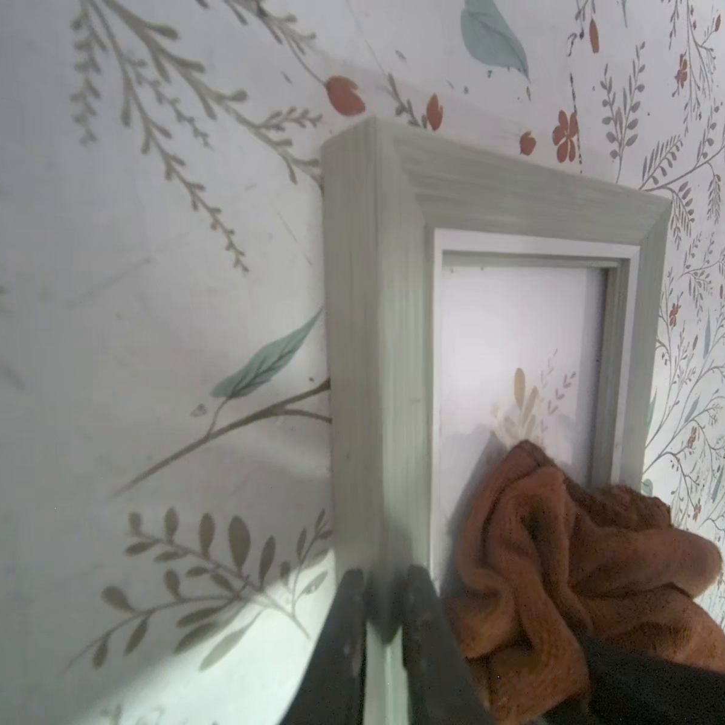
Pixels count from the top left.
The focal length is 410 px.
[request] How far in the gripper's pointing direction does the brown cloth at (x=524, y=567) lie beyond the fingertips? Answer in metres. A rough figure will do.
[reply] About 0.02 m.
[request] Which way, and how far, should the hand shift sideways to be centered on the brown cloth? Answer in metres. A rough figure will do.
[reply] Right: 0.04 m.
